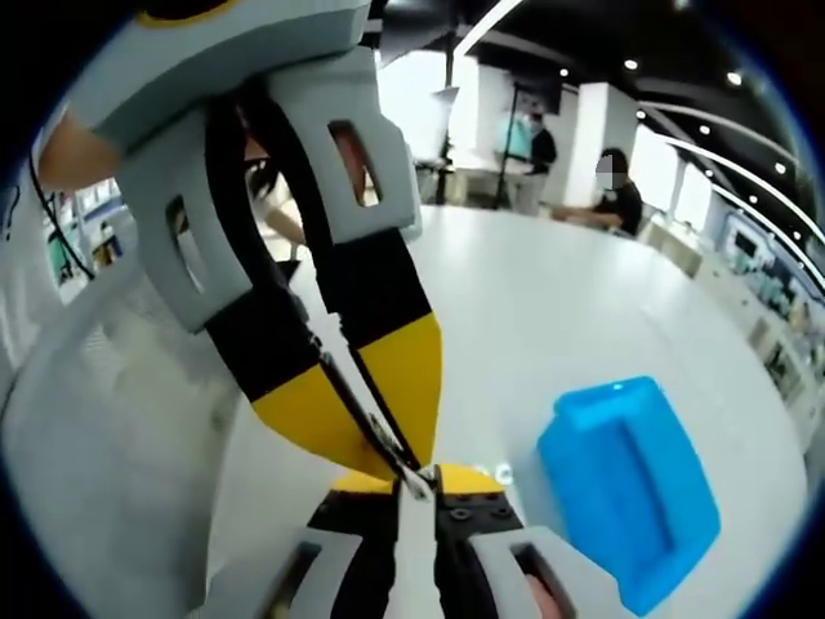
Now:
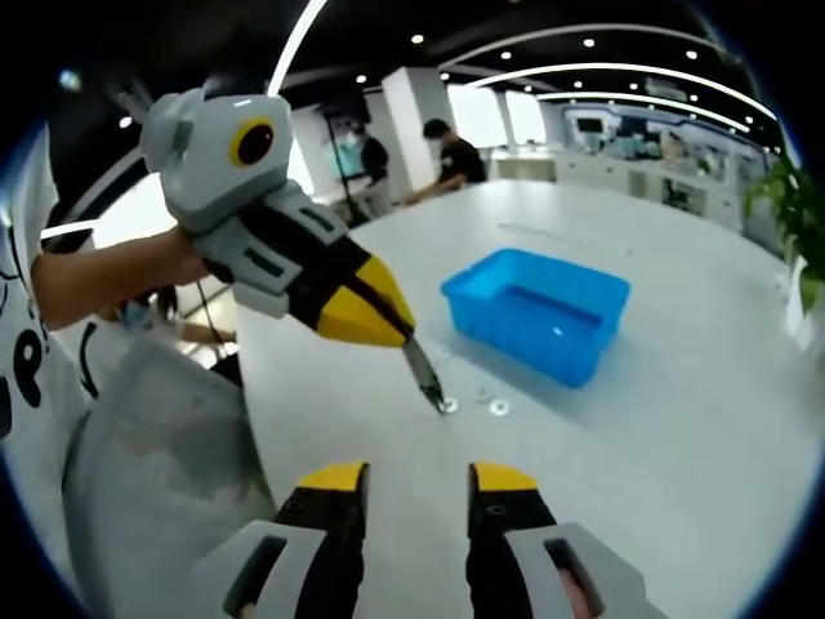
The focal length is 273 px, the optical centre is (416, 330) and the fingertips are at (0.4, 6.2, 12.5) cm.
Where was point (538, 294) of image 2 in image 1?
[640, 454]
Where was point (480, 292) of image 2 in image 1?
[588, 420]
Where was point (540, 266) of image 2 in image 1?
[660, 414]
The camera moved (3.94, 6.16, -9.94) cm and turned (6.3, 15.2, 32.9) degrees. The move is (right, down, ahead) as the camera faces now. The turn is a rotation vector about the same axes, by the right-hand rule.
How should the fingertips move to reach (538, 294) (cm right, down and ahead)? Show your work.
Same point in image 1: (640, 454)
Lens distortion: significant, but it mostly cancels in the depth
Corrected for the turn = (640, 454) rotated by (-6.3, -15.2, -32.9) degrees = (577, 360)
Disparity in y = 360 - 294 = 66 px
Pixels from centre = 360 - 330 = 30 px
Depth = (focal length * move down - pixels from centre * move ahead) / disparity = (273 * 6.16 - 30 * (-9.94)) / 66 = (1681.68 - (-298.2)) / 66 = 1979.88 / 66 = 30.0 cm
Right of the camera ~ 14.5 cm
Down from the camera ~ -4.2 cm
From the fingertips = (right, down, depth) - fingertips = (14.5, -4.2, 30.0) - (0.4, 6.2, 12.5) = (14.1, -10.4, 17.5) cm
If I closed now, would that point be between the fingertips? no
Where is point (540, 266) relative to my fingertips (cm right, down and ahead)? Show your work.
Same point in image 1: (660, 414)
Lens distortion: too large to triangulate
Depth by eye ~ 28.4 cm
Right of the camera ~ 14.3 cm
Down from the camera ~ -7.3 cm
From the fingertips = (right, down, depth) - fingertips = (14.3, -7.3, 28.4) - (0.4, 6.2, 12.5) = (13.9, -13.5, 15.9) cm
If I closed now, would that point be between the fingertips? no
